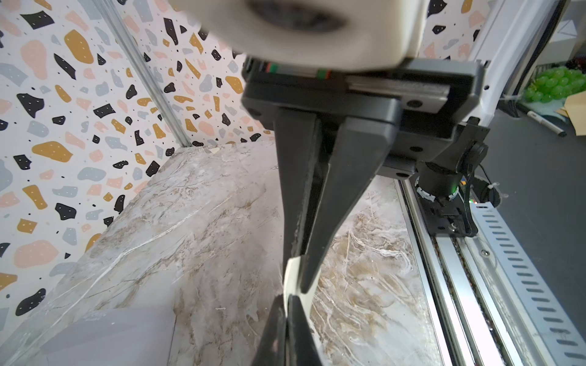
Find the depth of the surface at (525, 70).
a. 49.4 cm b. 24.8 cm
a.
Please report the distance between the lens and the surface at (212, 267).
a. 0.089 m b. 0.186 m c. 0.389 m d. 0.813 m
c.
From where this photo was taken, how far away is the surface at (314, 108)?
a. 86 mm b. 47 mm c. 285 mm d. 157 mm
a.
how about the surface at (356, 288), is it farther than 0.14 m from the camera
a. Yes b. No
a.
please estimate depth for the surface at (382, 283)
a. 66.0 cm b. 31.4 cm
b.
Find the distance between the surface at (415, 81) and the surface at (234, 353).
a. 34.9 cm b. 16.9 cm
a.
